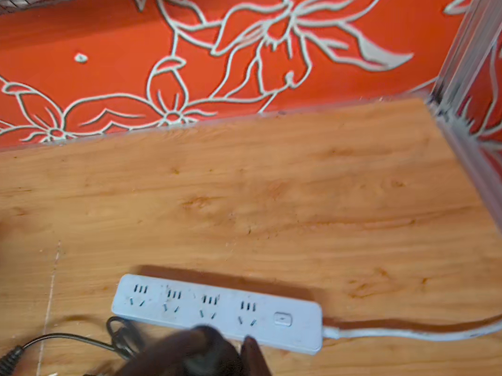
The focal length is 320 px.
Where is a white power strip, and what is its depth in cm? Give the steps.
Position in the image: (283, 323)
Opposite edges: (115, 293), (322, 330)
Span in pixels = √((322 - 115)² + (330 - 293)²) = 210 px
True span ≈ 23.1 cm
Depth = focal length × true span / span in pixels = 320 × 23.1 / 210 = 35.2 cm
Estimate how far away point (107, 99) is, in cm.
57.2
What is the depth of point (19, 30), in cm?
48.8
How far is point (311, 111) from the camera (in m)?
0.544
